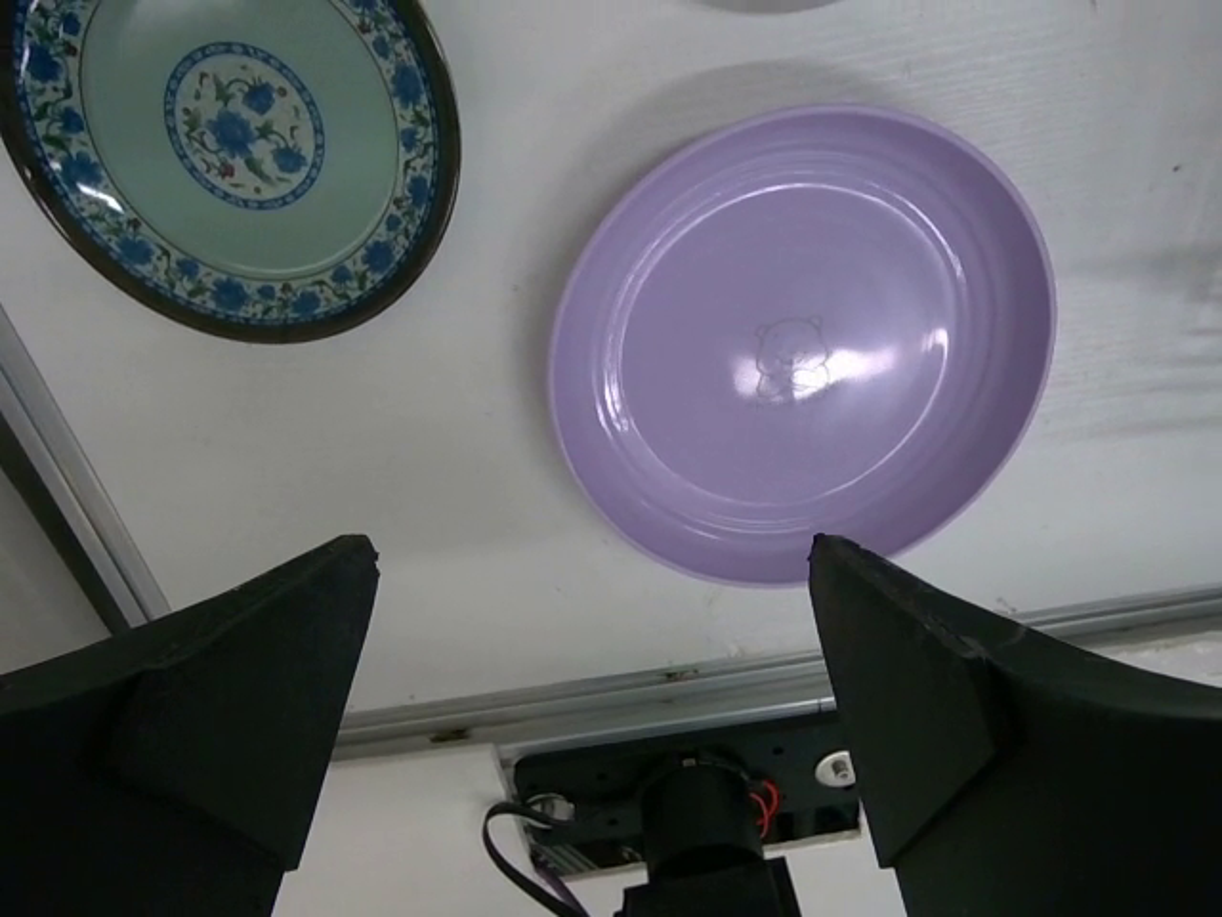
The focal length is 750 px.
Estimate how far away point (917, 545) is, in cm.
32.8
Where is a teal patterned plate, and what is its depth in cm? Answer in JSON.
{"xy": [249, 161], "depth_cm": 26.3}
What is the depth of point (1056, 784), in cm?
6.7
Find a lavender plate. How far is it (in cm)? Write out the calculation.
Position in the image: (808, 323)
Edges: (554, 421), (1049, 265)
Span in the image = sqrt((1049 - 554)^2 + (421 - 265)^2) = 519 px
True span ≈ 19.4 cm
Depth = focal length * true span / span in the image = 750 * 19.4 / 519 = 28.0 cm
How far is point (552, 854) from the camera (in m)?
0.455
